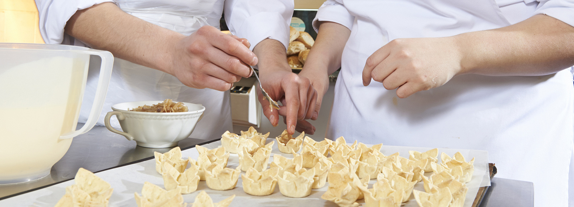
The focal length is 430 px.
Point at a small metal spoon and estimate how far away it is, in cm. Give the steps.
Pixel: (263, 91)
Edge pixels: (249, 65), (277, 109)
Apparent size = sqrt((277 - 249)^2 + (109 - 65)^2) = 52 px
Physical size: about 7.1 cm
Distance from the camera = focal length * physical size / apparent size = 430 * 7.1 / 52 = 58.7 cm
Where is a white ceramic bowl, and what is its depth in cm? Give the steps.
Pixel: (154, 124)
Edge pixels: (105, 121), (195, 124)
Apparent size = sqrt((195 - 105)^2 + (124 - 121)^2) = 90 px
Physical size: about 10.4 cm
Distance from the camera = focal length * physical size / apparent size = 430 * 10.4 / 90 = 49.7 cm
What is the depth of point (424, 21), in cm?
59.7
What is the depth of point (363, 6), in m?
0.656
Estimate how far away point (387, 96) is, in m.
0.626
